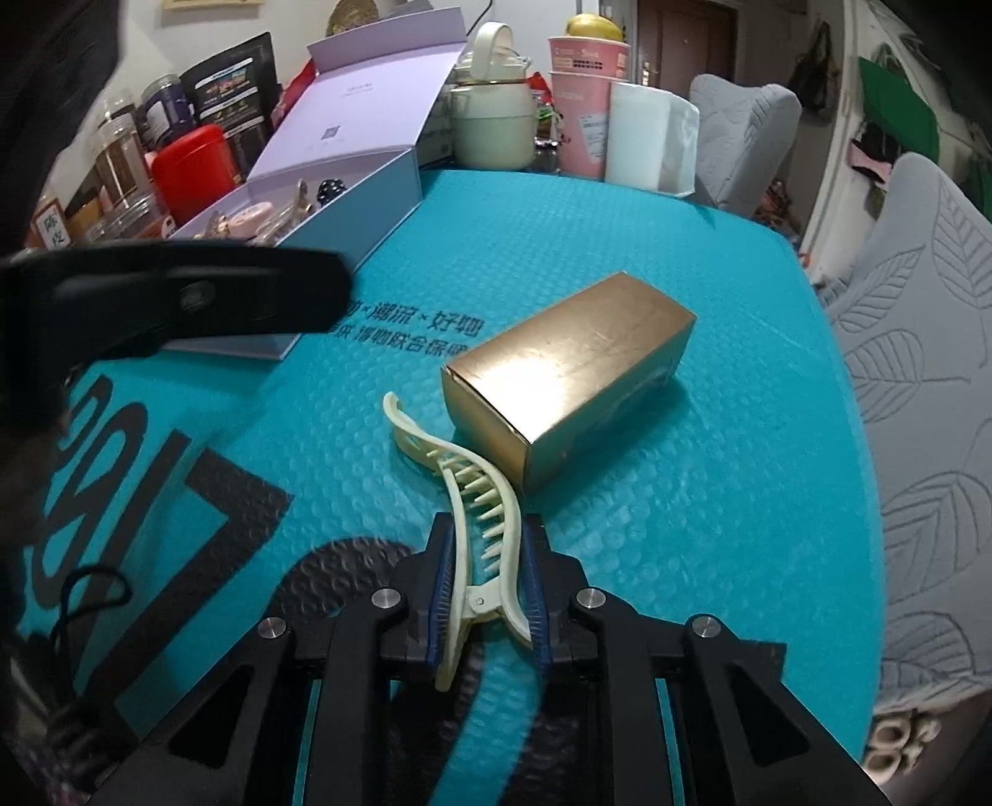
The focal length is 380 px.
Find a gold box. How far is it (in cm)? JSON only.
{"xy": [535, 390], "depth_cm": 11.9}
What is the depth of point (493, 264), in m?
0.230
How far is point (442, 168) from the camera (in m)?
0.381
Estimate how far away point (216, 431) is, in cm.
16.3
